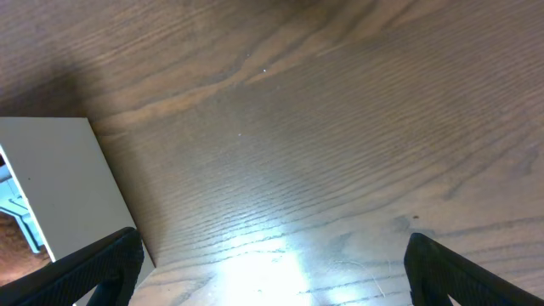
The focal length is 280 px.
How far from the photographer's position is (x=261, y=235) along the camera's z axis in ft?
0.976

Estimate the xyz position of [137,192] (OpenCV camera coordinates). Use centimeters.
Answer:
(-14.7, 4.5, 30.6)

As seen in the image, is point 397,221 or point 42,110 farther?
point 42,110

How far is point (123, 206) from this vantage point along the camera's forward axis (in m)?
0.300

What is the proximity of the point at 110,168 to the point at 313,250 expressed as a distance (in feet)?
0.787

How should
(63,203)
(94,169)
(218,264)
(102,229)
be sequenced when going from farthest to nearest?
1. (218,264)
2. (94,169)
3. (102,229)
4. (63,203)

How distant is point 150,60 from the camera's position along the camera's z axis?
28.9 cm

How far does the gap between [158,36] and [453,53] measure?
0.293 m

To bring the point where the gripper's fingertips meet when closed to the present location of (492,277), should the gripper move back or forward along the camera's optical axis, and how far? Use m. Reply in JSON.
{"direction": "back", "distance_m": 0.031}

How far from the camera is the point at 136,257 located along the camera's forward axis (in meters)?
0.095

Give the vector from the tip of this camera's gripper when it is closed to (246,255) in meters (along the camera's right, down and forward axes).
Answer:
(-0.024, 0.079, 0.207)

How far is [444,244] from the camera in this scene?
280 millimetres

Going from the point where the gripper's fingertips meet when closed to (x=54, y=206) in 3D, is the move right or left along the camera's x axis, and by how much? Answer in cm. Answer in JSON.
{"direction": "left", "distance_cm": 17.5}

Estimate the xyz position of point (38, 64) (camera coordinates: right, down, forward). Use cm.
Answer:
(-25.4, -9.7, 30.1)

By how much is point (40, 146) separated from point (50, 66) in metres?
0.121

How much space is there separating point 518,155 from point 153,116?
369 millimetres

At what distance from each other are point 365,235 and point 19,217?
12.85 inches

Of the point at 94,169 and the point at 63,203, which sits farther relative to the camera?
the point at 94,169

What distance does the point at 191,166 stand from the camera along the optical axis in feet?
0.973

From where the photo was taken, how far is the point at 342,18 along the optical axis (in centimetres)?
26.7

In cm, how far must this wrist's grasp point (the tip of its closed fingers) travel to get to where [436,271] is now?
5.0

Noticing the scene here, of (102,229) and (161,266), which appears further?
(161,266)

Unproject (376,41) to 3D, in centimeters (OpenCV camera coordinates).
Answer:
(10.3, -10.7, 26.6)

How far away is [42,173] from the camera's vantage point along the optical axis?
0.733 ft

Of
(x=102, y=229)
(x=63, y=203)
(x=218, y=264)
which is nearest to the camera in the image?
(x=63, y=203)

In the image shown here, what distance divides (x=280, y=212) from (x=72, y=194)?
0.195 m

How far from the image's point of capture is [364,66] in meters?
0.269
